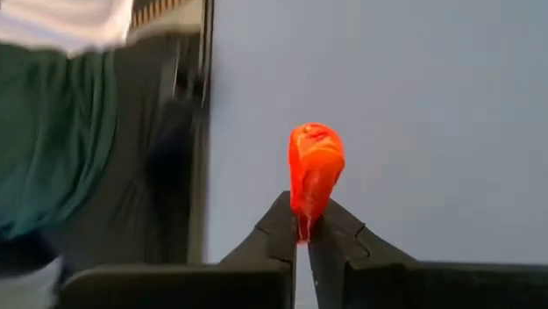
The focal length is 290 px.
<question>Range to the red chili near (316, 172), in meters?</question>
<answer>Roughly 0.070 meters</answer>
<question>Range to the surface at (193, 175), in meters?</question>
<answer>Roughly 0.362 meters</answer>
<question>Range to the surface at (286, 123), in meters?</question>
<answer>Roughly 0.303 meters</answer>
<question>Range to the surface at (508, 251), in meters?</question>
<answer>Roughly 0.188 meters</answer>
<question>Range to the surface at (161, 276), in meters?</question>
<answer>Roughly 0.035 meters</answer>
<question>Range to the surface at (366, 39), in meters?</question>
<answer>Roughly 0.273 meters</answer>
